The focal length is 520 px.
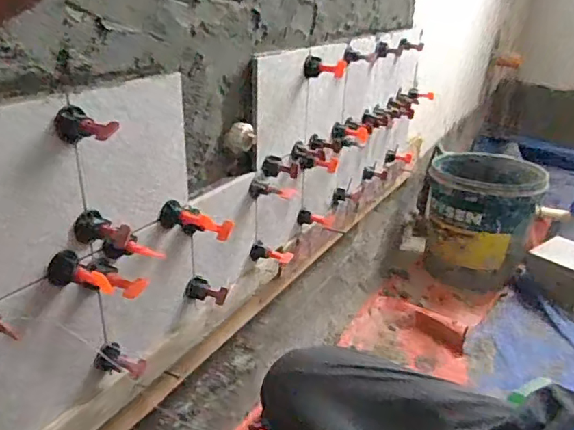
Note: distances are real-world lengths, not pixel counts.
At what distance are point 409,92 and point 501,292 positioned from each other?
2.056ft

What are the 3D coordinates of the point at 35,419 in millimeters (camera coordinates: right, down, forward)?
(-238, 193, 474)

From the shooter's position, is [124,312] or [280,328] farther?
[280,328]

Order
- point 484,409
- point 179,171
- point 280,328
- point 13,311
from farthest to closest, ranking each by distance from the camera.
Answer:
point 280,328 → point 179,171 → point 484,409 → point 13,311

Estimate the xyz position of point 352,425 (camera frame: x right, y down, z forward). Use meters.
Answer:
(0.069, 0.223, 0.540)

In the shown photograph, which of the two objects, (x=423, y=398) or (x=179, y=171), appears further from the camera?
(x=179, y=171)

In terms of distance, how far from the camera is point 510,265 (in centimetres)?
151.4

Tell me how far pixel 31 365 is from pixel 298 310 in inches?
26.30

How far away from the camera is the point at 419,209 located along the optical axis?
69.29 inches

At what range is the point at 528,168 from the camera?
1.622 m

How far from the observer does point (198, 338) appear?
680 millimetres

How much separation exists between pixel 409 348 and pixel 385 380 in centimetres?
70.4

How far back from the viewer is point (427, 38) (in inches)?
79.68

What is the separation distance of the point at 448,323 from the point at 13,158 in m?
1.114

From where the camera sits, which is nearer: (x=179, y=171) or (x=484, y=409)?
(x=484, y=409)

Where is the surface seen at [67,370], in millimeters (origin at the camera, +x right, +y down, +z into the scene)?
(-218, 155, 502)

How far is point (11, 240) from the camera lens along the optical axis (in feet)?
1.390

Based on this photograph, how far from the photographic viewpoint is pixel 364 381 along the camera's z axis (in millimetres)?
572

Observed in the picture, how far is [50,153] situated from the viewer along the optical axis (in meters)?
0.439

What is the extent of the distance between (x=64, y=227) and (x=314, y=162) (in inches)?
18.25

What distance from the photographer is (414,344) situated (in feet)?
4.049

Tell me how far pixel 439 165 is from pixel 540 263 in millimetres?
391

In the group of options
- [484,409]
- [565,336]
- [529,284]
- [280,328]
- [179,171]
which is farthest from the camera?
[529,284]
